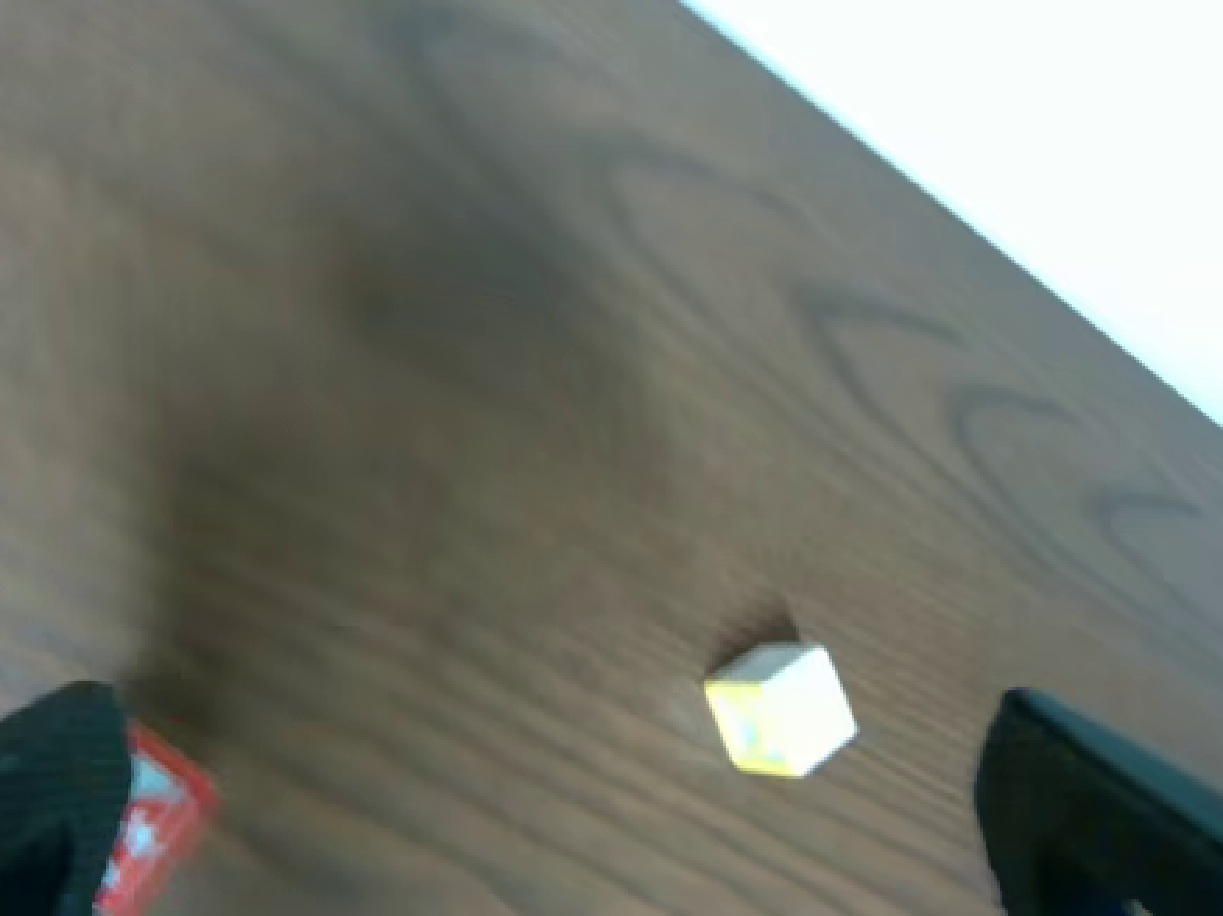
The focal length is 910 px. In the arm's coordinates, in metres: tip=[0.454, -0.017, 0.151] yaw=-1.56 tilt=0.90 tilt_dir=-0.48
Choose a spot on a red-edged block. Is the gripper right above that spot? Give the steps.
Red-edged block: at (168, 808)
Spot straight below the gripper: (210, 709)
Gap right in the picture ≈ -0.012 m
Gap up in the picture ≈ -0.020 m
Picture right, in the arm's axes = (cos(yaw), sin(yaw)) = (cos(-1.56), sin(-1.56)) = (0.011, -1.000)
Picture up, in the arm's axes = (-sin(yaw), cos(yaw)) = (1.000, 0.011)
Move = gap right · picture right + gap up · picture up = -0.012 · (0.011, -1.000) + (-0.020) · (1.000, 0.011) = (-0.020, 0.012) m
Target = tip + move = (0.454, -0.017) + (-0.020, 0.012) = (0.434, -0.005) m
Distance to move = √((-0.020)² + 0.012²) = 0.023 m
Lined up (within 0.02 m)? 0.023 ≥ 0.02, so no
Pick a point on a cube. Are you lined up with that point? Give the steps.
Cube: at (777, 696)
Spot straight below the gripper: (210, 709)
Gap right in the picture ≈ 0.163 m
Gap up in the picture ≈ 0.005 m
Picture right, in the arm's axes = (cos(yaw), sin(yaw)) = (cos(-1.56), sin(-1.56)) = (0.011, -1.000)
Picture up, in the arm's axes = (-sin(yaw), cos(yaw)) = (1.000, 0.011)
Move = gap right · picture right + gap up · picture up = 0.163 · (0.011, -1.000) + 0.005 · (1.000, 0.011) = (0.007, -0.163) m
Target = tip + move = (0.454, -0.017) + (0.007, -0.163) = (0.461, -0.180) m
Distance to move = √(0.007² + (-0.163)²) = 0.163 m
Lined up (within 0.02 m)? 0.163 ≥ 0.02, so no
